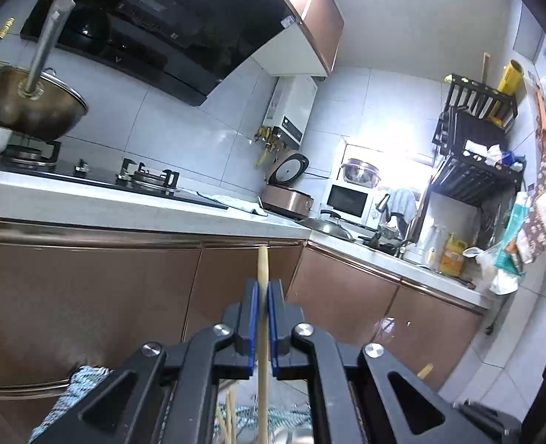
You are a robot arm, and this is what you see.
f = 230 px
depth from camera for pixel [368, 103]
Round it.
5 ft
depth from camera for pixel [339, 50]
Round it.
4 ft
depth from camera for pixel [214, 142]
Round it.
4 ft
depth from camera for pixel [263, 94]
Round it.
4 ft
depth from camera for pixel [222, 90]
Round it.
3 ft
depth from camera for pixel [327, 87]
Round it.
5 ft
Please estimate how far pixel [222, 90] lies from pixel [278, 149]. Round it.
2 ft
